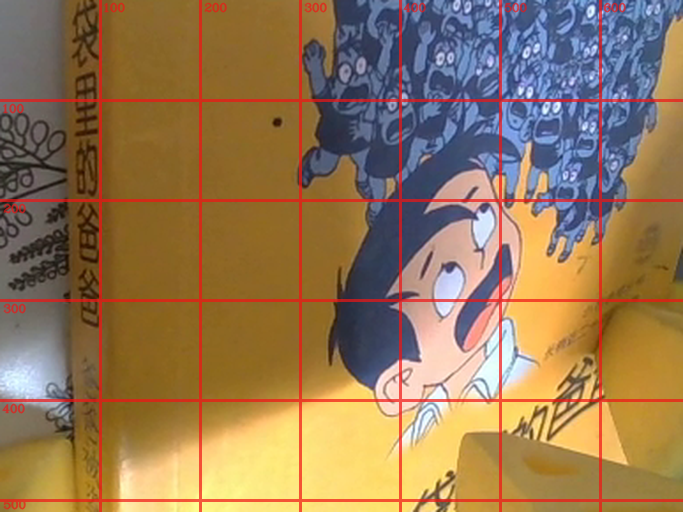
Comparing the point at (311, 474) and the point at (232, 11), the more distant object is the point at (311, 474).
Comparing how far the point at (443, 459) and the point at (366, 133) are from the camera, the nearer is the point at (366, 133).
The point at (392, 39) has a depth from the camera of 88mm.
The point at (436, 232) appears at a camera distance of 106mm.
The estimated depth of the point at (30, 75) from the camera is 72mm.
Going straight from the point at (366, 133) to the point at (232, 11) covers 26mm.
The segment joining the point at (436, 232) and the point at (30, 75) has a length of 61mm.
